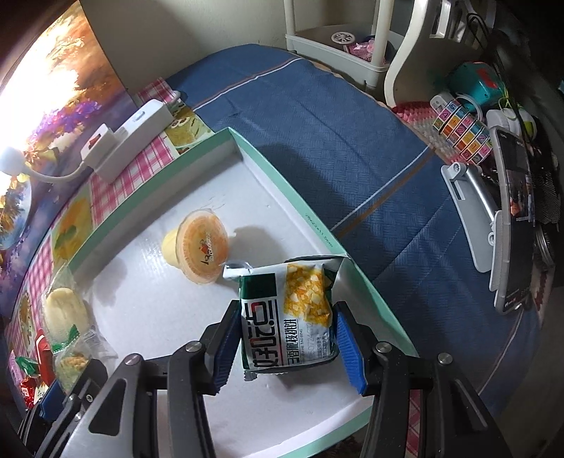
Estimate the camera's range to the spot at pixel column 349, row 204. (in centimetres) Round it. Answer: Approx. 16 cm.
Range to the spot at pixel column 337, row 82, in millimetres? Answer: Approx. 210 mm.
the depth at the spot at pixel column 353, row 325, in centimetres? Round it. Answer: Approx. 9 cm.
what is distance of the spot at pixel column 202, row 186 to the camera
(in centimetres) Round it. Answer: Approx. 17 cm.
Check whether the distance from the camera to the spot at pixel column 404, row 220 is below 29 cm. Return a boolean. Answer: True
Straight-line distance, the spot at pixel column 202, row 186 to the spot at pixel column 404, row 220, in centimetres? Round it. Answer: Approx. 17 cm.
